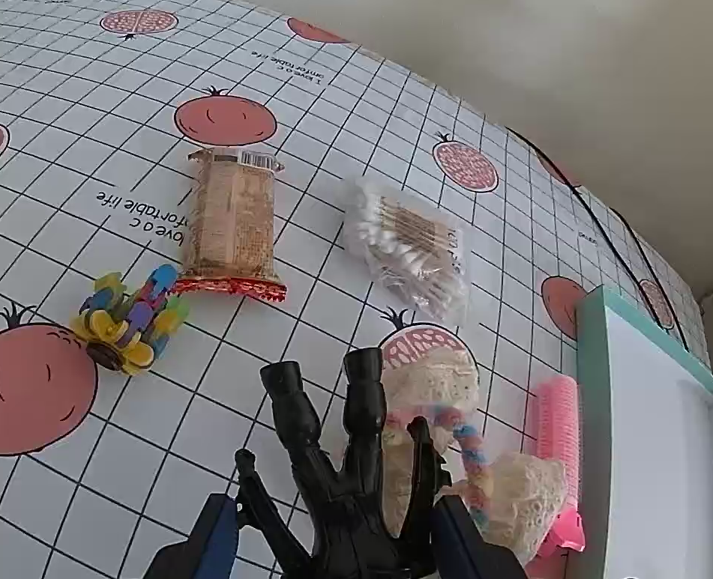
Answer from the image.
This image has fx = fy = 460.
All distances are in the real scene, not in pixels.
- est. distance point x=335, y=553 to point x=542, y=322: 0.26 m
- viewer distance to point x=360, y=442: 0.12 m
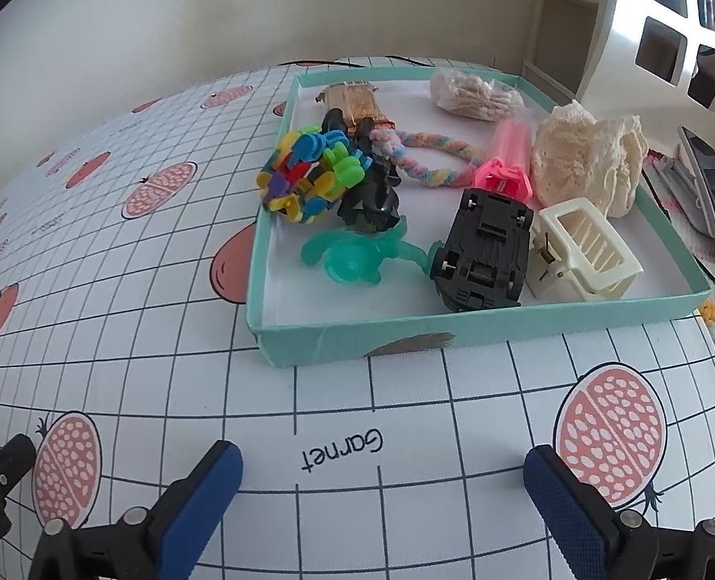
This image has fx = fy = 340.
- est. distance point x=395, y=220 to point x=666, y=340: 0.16 m
- viewer distance to point x=395, y=220: 0.16 m
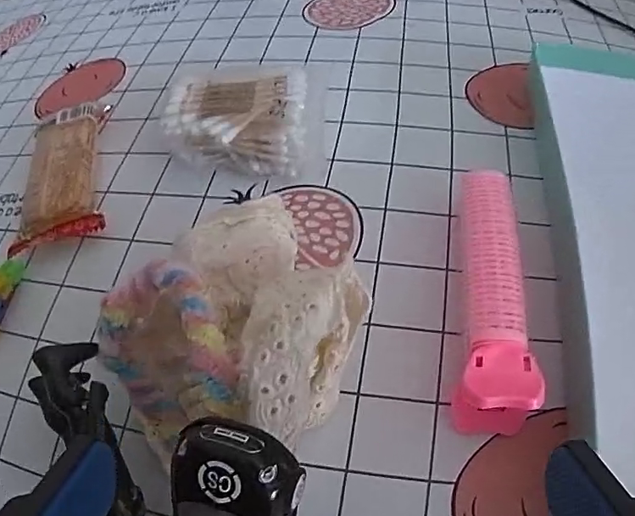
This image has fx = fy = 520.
- est. distance point x=208, y=247 to point x=617, y=492: 0.14 m
- viewer distance to point x=96, y=417: 0.16 m
